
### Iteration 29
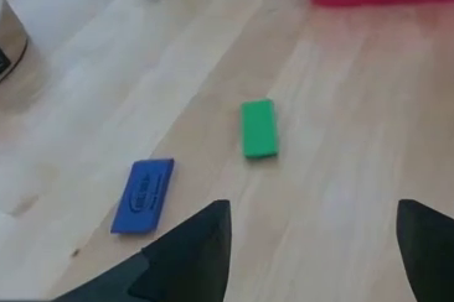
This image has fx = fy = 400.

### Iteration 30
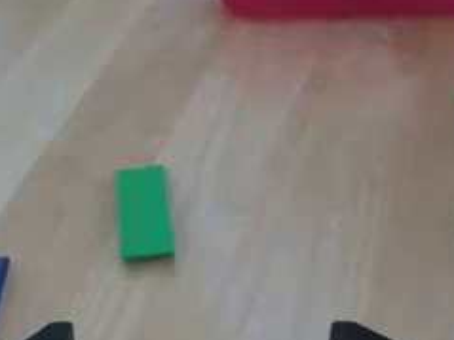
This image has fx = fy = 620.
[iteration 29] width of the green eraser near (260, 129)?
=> Approximately 20 millimetres.
